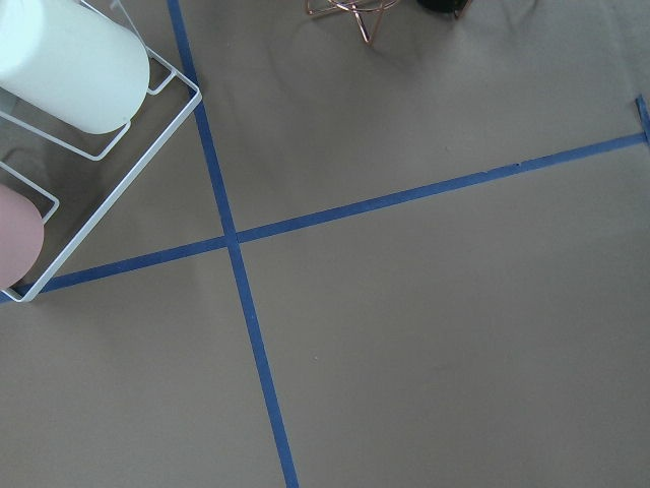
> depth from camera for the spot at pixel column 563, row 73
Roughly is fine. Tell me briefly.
I'd say 44 centimeters.
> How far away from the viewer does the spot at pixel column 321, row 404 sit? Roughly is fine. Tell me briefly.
About 40 centimeters from the camera.
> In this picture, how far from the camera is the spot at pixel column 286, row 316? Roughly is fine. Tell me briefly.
About 40 centimeters from the camera.
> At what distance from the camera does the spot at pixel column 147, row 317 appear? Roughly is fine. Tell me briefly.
The camera is 39 centimeters from the spot at pixel column 147, row 317.
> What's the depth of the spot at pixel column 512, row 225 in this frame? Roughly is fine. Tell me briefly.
43 centimeters.
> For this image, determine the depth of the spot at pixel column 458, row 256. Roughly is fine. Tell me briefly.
Roughly 42 centimeters from the viewpoint.
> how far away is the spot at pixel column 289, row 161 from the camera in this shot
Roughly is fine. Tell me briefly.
I'd estimate 41 centimeters.
